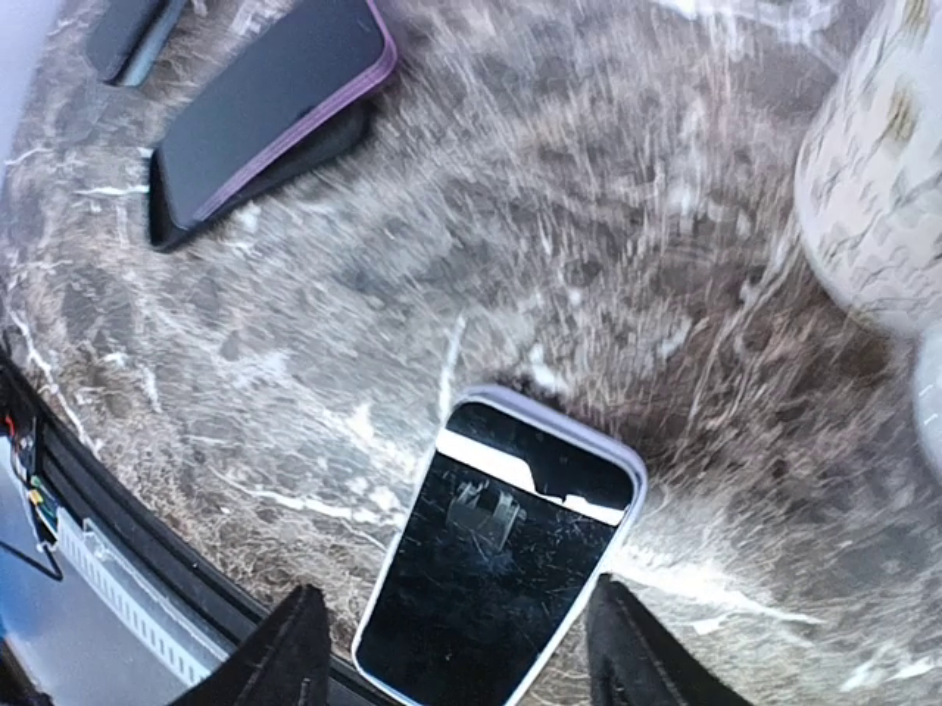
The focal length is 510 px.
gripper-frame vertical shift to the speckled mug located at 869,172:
89 mm up
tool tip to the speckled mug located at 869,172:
128 mm
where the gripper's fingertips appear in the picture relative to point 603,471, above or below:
below
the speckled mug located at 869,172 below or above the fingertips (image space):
above
